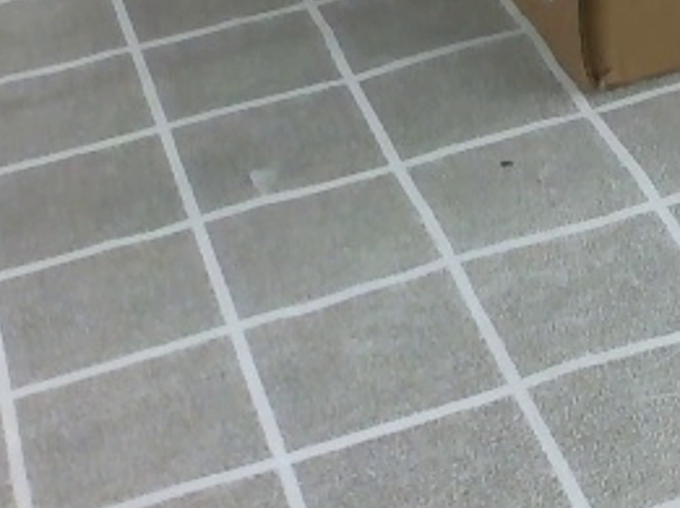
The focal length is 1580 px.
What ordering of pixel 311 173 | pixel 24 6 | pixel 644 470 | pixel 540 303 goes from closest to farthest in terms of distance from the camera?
pixel 644 470 → pixel 540 303 → pixel 311 173 → pixel 24 6

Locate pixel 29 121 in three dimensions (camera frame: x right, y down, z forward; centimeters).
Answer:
(-7.8, -3.4, 40.6)

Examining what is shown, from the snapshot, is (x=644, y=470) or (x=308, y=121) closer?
(x=644, y=470)

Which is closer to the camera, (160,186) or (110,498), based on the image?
(110,498)

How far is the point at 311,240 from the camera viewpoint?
356 mm

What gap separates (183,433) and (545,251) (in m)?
0.089

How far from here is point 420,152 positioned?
376mm

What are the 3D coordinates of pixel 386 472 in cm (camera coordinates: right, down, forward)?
(0.9, 4.2, 30.1)

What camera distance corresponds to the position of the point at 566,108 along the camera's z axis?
1.250ft

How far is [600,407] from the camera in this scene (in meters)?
0.306

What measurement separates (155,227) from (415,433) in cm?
9.2

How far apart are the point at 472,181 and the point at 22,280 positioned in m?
0.104

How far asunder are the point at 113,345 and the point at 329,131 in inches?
3.25

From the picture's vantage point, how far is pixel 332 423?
0.312 meters

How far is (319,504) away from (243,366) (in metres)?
0.042

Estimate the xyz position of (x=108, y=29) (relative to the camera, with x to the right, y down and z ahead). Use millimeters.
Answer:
(-63, -61, 435)

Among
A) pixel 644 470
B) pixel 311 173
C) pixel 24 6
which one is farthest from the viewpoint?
pixel 24 6

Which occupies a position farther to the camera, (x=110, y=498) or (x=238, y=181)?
(x=238, y=181)

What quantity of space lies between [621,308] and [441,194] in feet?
0.186

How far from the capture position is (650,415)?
302mm

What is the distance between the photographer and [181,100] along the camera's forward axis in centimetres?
40.4

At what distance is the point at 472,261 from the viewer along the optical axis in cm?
34.3

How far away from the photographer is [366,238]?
1.161 ft
